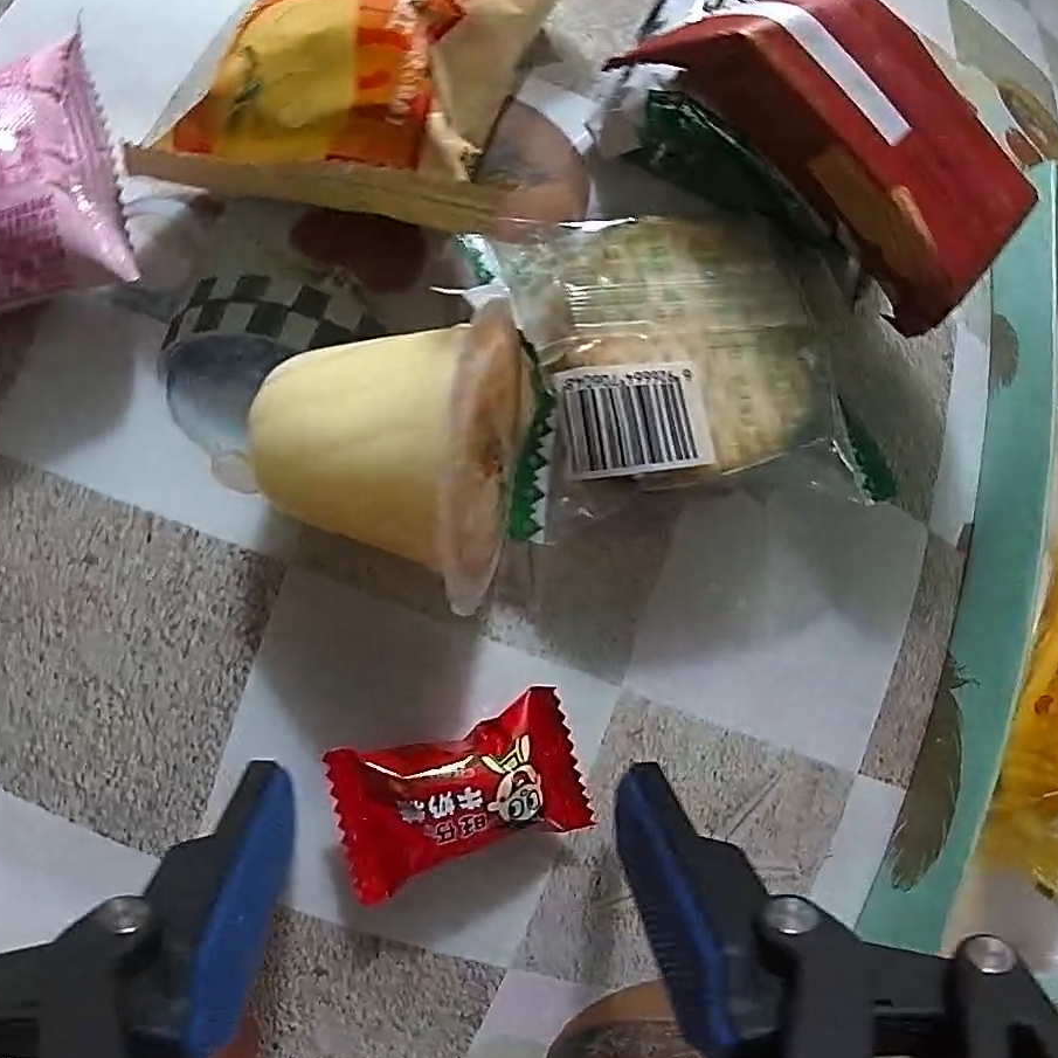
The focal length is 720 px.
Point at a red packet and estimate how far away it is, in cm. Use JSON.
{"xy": [408, 806], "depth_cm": 11.4}
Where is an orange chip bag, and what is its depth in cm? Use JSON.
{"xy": [364, 83], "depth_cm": 9.2}
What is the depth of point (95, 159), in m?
0.10
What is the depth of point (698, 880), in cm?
8.5
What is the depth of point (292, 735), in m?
0.12
